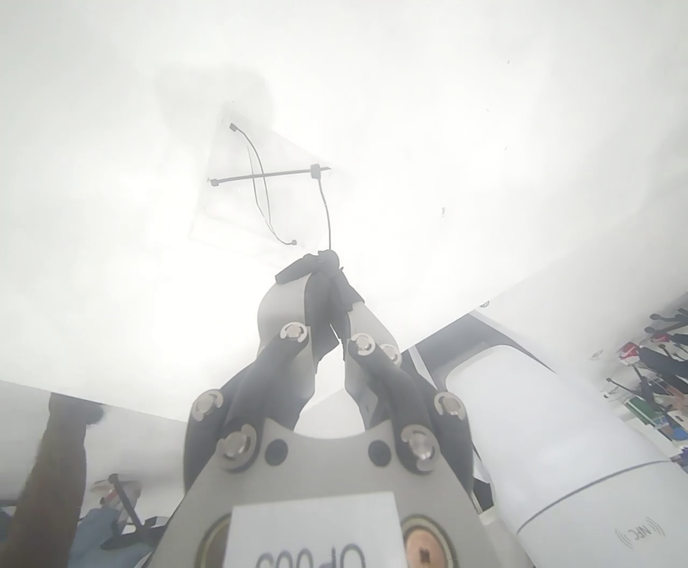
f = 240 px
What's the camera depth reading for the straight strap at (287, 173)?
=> Roughly 20.2 cm
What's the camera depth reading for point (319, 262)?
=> Roughly 12.3 cm
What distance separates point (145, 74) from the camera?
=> Roughly 15.0 cm
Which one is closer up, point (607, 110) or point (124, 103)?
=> Point (124, 103)
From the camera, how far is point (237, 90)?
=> Roughly 16.4 cm
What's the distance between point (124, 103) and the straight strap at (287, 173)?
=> Roughly 11.0 cm
